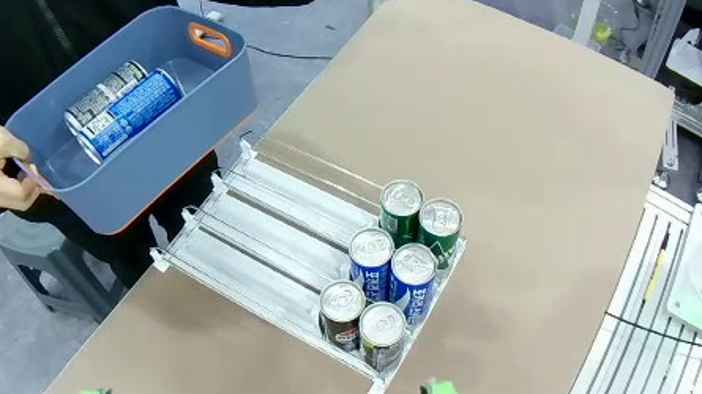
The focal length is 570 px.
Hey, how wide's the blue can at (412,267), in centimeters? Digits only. 5.3
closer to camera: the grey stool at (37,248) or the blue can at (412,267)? blue can
